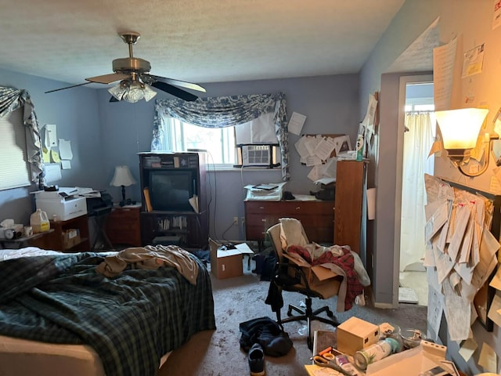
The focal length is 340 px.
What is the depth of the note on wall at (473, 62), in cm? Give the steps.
Opposite edges: (484, 43), (462, 77)
Real size ≈ 14.1 cm
Size in pixels = √((484 − 462)² + (77 − 43)²) = 40 px
Depth = focal length × real size / size in pixels = 340 × 14.1 / 40 = 119.8 cm
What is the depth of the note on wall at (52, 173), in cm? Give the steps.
Opposite edges: (52, 163), (52, 182)
Real size ≈ 25.3 cm
Size in pixels = 182 − 163 = 19 px
Depth = focal length × real size / size in pixels = 340 × 25.3 / 19 = 452.7 cm
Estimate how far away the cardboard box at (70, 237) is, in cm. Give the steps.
Opposite edges: (69, 228), (69, 249)
Real size ≈ 25.2 cm
Size in pixels = 249 − 228 = 21 px
Depth = focal length × real size / size in pixels = 340 × 25.2 / 21 = 408.0 cm
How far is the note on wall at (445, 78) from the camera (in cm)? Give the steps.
Opposite edges: (445, 43), (438, 110)
Real size ≈ 27.8 cm
Size in pixels = √((445 − 438)² + (110 − 43)²) = 67 px
Depth = focal length × real size / size in pixels = 340 × 27.8 / 67 = 141.1 cm
